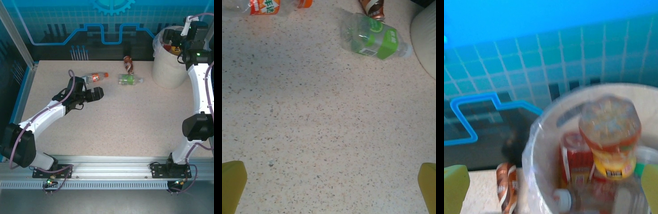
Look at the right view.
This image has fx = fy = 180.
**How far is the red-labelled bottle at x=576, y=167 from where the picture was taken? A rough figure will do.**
about 307 millimeters

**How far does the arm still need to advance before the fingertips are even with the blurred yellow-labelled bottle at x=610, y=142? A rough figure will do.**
about 72 millimeters

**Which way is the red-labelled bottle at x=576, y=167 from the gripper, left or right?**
right

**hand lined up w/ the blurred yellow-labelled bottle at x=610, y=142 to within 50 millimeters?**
nope

